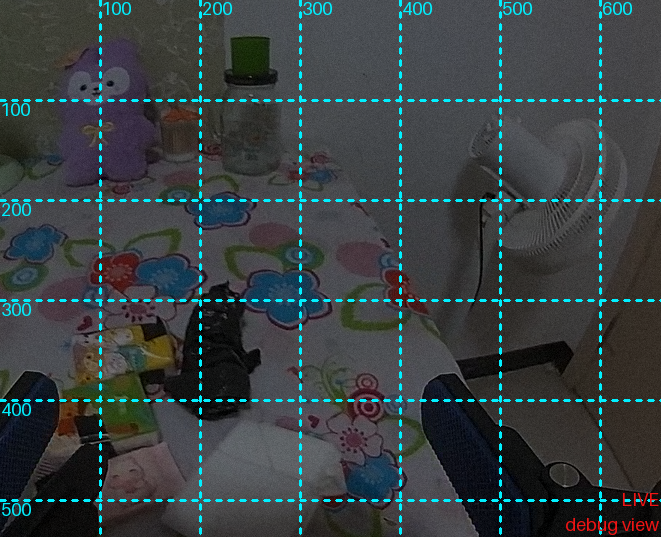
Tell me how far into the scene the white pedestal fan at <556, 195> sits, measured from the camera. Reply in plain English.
Its depth is about 26.2 inches.
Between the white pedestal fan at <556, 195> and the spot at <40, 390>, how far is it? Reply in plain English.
~29.0 inches
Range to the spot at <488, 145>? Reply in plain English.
I'd estimate 26.1 inches.
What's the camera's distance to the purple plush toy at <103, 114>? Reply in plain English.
The depth is 20.5 inches.
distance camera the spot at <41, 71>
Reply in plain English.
I'd estimate 21.9 inches.
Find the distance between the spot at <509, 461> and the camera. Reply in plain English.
Around 3.1 inches.
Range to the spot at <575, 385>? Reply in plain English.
Around 49.8 inches.
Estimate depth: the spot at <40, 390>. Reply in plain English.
It's about 3.5 inches away.
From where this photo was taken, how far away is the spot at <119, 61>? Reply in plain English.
Maybe 21.5 inches.
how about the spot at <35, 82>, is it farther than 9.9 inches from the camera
Yes.
